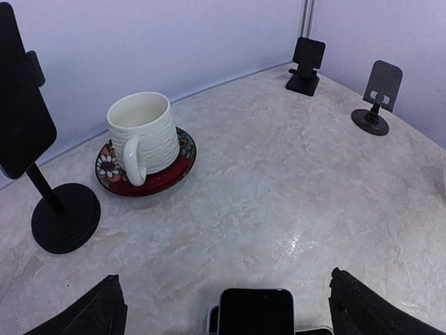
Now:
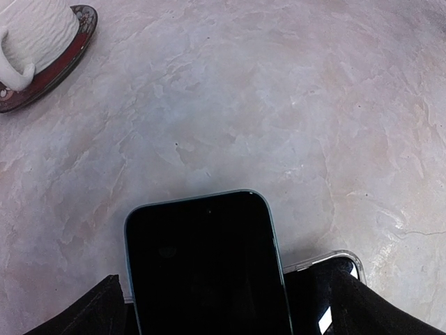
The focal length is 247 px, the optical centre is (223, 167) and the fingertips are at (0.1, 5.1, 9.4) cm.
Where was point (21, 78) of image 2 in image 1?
[141, 179]
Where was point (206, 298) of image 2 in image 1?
out of view
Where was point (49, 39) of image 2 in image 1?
[163, 156]
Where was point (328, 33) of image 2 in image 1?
[344, 196]
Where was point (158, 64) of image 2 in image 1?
[236, 202]
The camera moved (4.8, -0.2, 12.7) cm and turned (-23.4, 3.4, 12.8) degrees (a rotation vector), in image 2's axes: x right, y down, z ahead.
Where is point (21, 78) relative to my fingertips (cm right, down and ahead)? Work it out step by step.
Same point in image 1: (141, 179)
Lens distortion: too large to triangulate
Depth by eye ≈ 15.5 cm
Right of the camera ≈ -17.8 cm
Down from the camera ≈ -7.8 cm
Offset = (right, down, depth) − fingertips = (-17.8, -7.8, 15.5) − (0.1, 5.1, 9.4) = (-17.9, -12.9, 6.1) cm
Between the fingers? no
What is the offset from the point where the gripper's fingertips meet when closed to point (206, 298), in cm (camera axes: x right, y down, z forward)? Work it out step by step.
Same point in image 1: out of view, so can't triangulate
Depth by eye ≈ 10.2 cm
Right of the camera ≈ -0.8 cm
Down from the camera ≈ 6.0 cm
Offset = (right, down, depth) − fingertips = (-0.8, 6.0, 10.2) − (0.1, 5.1, 9.4) = (-0.9, 0.9, 0.8) cm
Between the fingers? maybe
